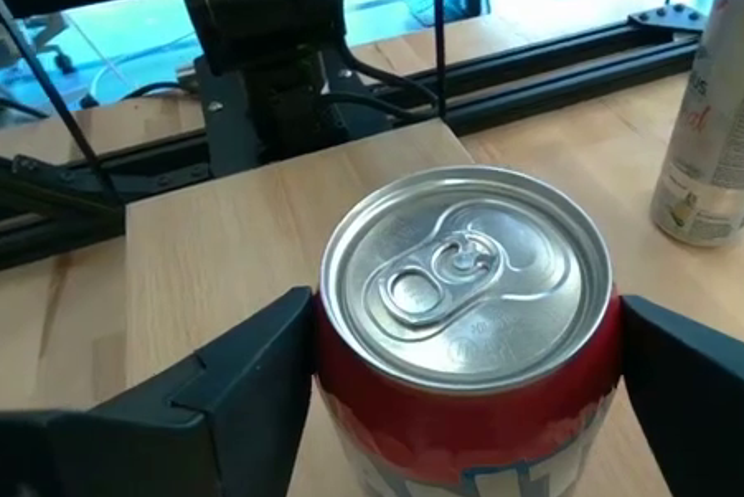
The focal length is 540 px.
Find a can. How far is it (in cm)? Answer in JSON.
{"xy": [469, 344], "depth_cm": 8.9}
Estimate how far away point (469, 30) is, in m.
0.544
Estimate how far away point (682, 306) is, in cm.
29.5
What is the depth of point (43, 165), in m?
0.330
